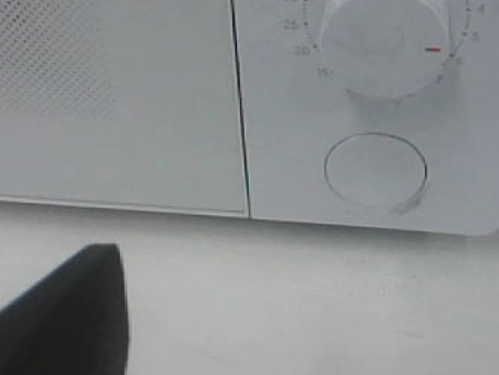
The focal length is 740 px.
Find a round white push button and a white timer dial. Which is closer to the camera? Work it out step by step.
Round white push button: at (375, 172), depth ≈ 25.9 cm
White timer dial: at (381, 30), depth ≈ 20.4 cm
Comparison: 20.4 < 25.9
Closer to the camera: white timer dial
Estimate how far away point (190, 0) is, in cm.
22.5
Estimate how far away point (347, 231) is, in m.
0.30
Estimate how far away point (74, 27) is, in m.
0.23
